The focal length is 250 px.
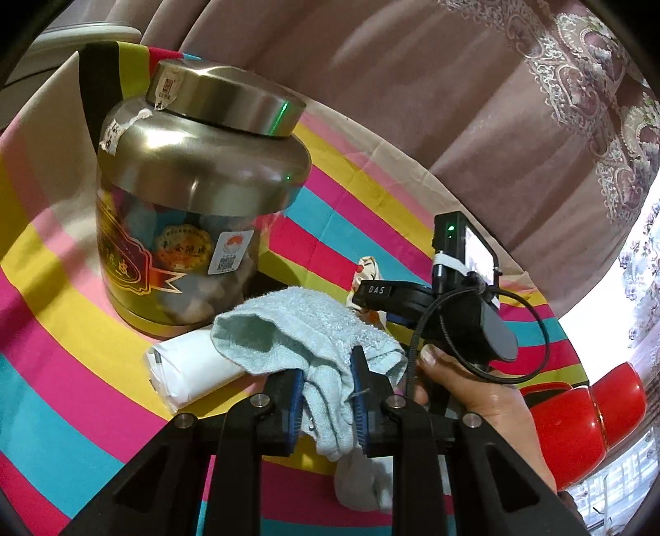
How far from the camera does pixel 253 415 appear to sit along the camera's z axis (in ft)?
0.22

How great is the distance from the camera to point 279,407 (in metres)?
0.07

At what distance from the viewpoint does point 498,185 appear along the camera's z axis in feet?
1.21

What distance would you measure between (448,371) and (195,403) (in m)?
0.17

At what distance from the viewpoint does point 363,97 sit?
1.034 feet

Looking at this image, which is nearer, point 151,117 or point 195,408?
point 151,117

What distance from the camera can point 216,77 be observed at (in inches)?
2.80

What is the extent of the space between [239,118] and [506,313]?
614 millimetres

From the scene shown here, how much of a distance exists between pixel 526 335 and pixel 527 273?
5.79 inches

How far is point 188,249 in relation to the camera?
106mm

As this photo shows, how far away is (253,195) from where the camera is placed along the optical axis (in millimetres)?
106

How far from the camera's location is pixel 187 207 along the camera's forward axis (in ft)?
0.30

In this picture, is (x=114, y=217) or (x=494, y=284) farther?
(x=494, y=284)

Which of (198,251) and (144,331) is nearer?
(198,251)

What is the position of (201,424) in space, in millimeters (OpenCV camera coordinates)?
(-41, 47, 67)

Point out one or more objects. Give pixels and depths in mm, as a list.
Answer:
- towel (305,330): 105 mm
- rolled cloth (193,371): 123 mm
- jar (193,205): 92 mm

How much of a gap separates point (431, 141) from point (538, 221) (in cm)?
31.0

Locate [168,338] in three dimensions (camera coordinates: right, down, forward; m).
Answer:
(-0.112, 0.039, 0.152)
